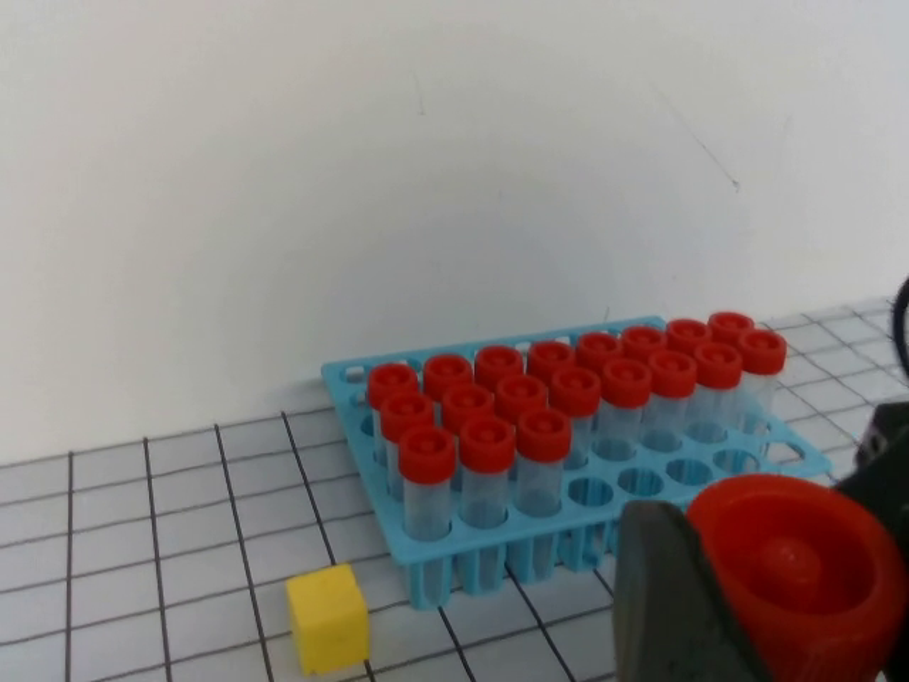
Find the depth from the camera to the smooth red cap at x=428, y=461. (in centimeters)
The smooth red cap at x=428, y=461 is at a depth of 42.0 cm.
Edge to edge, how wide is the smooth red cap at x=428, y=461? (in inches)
To grasp the smooth red cap at x=428, y=461, the gripper must open about 1.1 in.
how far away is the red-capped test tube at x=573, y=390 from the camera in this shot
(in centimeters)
The estimated depth of the red-capped test tube at x=573, y=390 from the camera is 47.5 cm.
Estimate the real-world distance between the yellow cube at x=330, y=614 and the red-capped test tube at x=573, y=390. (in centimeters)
Straight-line distance, the yellow cube at x=330, y=614 to the red-capped test tube at x=573, y=390: 17.6 cm.
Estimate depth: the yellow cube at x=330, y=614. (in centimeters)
The yellow cube at x=330, y=614 sits 45.2 cm from the camera.
